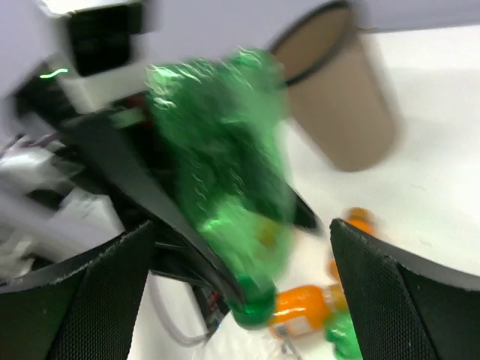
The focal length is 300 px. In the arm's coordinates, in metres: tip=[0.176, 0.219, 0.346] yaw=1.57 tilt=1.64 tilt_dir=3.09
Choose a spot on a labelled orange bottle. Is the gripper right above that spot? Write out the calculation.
Labelled orange bottle: pixel (304, 309)
Spot straight below the gripper: (432, 359)
Gap right in the image: about -0.128 m
Gap up in the image: about 0.074 m
Image right, in the arm's axes = (cos(yaw), sin(yaw)) = (cos(1.57), sin(1.57)) = (0.001, 1.000)
Image up, in the arm's axes = (-sin(yaw), cos(yaw)) = (-1.000, 0.001)
Move = gap right * image right + gap up * image up = -0.128 * (0.001, 1.000) + 0.074 * (-1.000, 0.001) = (-0.074, -0.128) m
Goal = tip + move = (0.176, 0.219) + (-0.074, -0.128) = (0.102, 0.091) m
Distance to move = sqrt((-0.074)^2 + (-0.128)^2) = 0.148 m
Lined up (within 0.02 m)? 0.148 >= 0.02, so no
